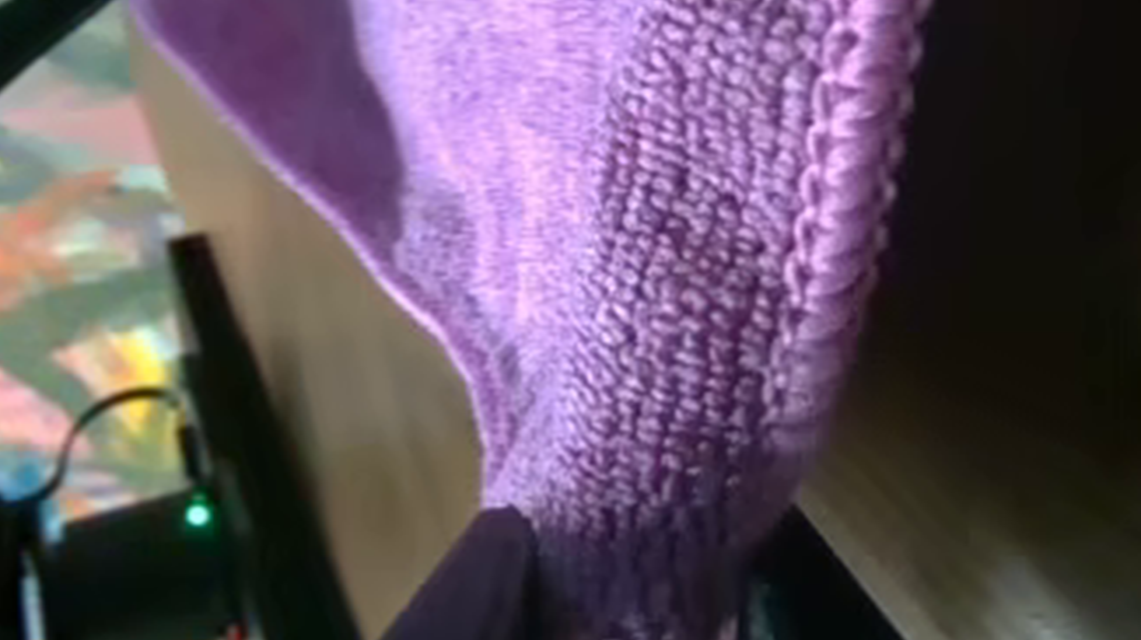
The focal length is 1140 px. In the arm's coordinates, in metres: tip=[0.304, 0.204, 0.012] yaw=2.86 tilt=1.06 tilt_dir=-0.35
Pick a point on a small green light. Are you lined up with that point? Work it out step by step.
Small green light: pixel (194, 519)
Where the gripper would land if it went straight down: (881, 490)
Offset right in the image ≈ -0.339 m
Offset up in the image ≈ -0.226 m
Image right, in the arm's axes = (cos(yaw), sin(yaw)) = (cos(2.86), sin(2.86)) = (-0.961, 0.278)
Image up, in the arm's axes = (-sin(yaw), cos(yaw)) = (-0.278, -0.961)
Move = offset right × image right + offset up × image up = -0.339 × (-0.961, 0.278) + (-0.226) × (-0.278, -0.961) = (0.389, 0.123) m
New position = tip + move = (0.304, 0.204) + (0.389, 0.123) = (0.693, 0.327) m
Distance to move = √(0.389² + 0.123²) = 0.408 m
Lined up (within 0.02 m)? 0.408 ≥ 0.02, so no
